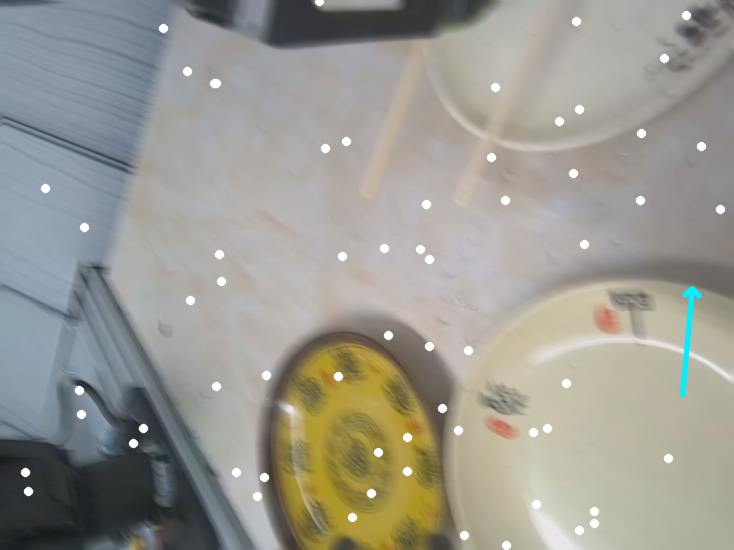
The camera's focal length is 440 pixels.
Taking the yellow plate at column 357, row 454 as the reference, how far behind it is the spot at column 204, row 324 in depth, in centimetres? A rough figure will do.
13 cm
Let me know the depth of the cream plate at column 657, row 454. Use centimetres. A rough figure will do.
16 cm
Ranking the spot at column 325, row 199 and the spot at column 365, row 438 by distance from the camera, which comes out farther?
The spot at column 325, row 199
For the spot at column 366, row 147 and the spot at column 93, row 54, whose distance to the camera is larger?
The spot at column 93, row 54
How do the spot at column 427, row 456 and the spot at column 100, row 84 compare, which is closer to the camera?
The spot at column 427, row 456
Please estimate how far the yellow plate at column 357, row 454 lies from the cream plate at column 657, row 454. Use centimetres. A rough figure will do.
16 cm
